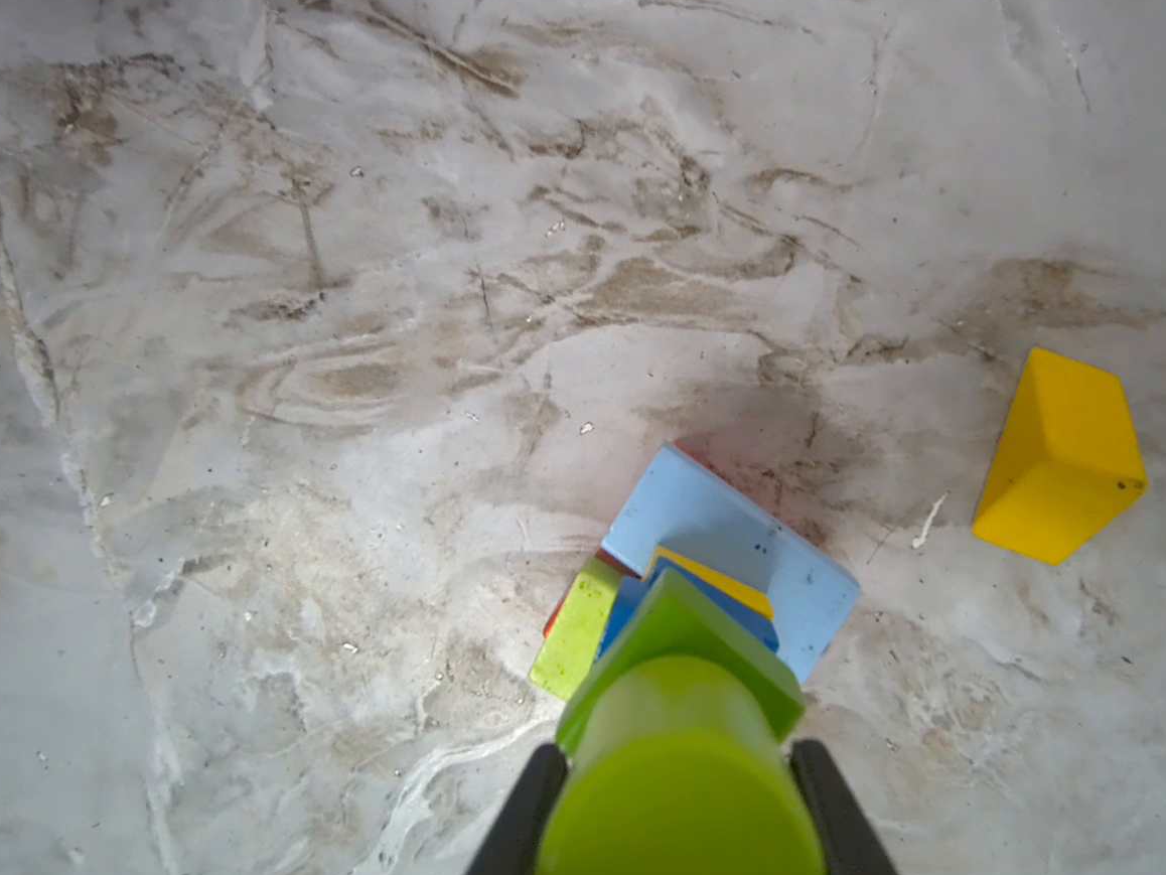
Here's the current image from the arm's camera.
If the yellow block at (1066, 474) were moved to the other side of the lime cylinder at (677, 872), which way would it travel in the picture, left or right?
Left.
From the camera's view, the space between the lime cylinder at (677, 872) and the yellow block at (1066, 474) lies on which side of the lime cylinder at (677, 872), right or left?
Right.
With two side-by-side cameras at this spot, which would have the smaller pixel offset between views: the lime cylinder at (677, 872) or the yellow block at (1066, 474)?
The yellow block.
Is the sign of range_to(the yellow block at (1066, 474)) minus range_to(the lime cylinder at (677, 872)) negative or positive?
Positive.
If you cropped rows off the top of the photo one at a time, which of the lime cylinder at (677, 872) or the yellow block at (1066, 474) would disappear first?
The yellow block.
